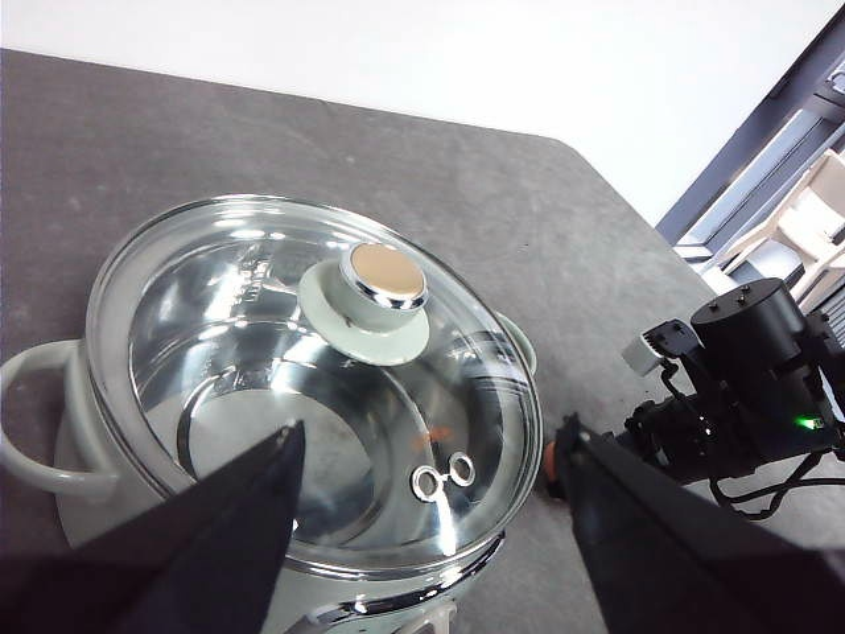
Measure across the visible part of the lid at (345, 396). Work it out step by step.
Real span ≈ 23.3 cm
Edges: (101, 272), (529, 490)
Apparent span = √((529 - 101)² + (490 - 272)²) = 480 px
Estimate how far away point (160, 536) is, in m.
0.083
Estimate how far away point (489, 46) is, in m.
0.887
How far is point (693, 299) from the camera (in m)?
0.918
